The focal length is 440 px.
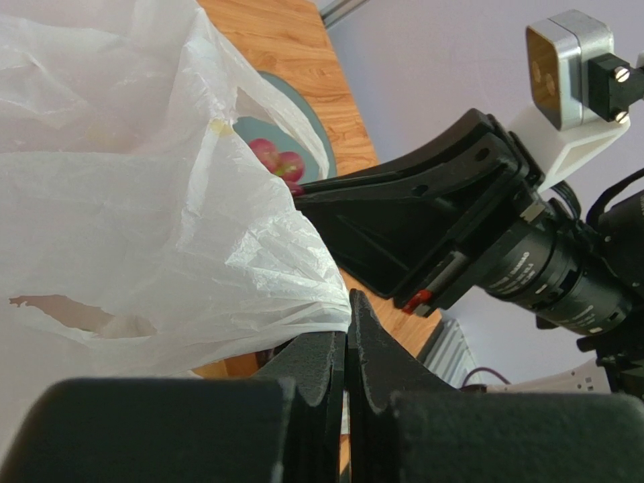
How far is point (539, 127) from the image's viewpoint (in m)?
0.201

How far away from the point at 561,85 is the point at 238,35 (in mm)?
574

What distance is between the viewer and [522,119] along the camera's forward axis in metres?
0.213

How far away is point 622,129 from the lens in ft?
0.586

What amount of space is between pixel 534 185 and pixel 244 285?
0.473 feet

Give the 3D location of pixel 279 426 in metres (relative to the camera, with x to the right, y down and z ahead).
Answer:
(-0.003, 0.014, 0.033)

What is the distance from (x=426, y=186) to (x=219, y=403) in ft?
0.609

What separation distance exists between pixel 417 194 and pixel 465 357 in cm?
84.9

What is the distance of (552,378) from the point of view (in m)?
0.582

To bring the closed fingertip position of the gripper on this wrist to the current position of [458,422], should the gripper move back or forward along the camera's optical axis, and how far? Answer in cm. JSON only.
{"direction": "back", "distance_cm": 11.7}

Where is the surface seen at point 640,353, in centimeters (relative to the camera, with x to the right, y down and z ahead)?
(19.3, 6.7, 24.8)

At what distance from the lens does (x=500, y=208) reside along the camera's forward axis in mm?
197

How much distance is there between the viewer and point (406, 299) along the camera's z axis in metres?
0.228

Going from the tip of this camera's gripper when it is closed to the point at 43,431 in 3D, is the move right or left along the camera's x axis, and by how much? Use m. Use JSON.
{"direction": "left", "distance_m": 0.029}

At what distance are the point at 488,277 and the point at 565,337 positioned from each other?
0.784 metres

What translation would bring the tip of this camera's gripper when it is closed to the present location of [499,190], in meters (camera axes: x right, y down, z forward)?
(0.071, -0.043, 0.043)

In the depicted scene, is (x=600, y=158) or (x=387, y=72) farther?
(x=387, y=72)

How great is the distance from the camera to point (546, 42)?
176 millimetres

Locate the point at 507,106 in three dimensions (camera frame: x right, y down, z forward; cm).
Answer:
(35.0, -25.4, 80.0)

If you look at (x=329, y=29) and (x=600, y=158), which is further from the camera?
(x=329, y=29)

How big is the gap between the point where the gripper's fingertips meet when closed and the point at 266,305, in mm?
38

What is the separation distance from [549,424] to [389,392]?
0.134ft

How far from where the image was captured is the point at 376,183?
0.222 meters

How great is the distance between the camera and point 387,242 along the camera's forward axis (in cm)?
22.6

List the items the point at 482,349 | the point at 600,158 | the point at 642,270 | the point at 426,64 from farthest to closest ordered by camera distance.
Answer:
the point at 482,349, the point at 426,64, the point at 600,158, the point at 642,270

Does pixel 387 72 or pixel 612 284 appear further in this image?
pixel 387 72

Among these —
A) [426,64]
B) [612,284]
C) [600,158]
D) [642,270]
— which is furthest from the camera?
[426,64]
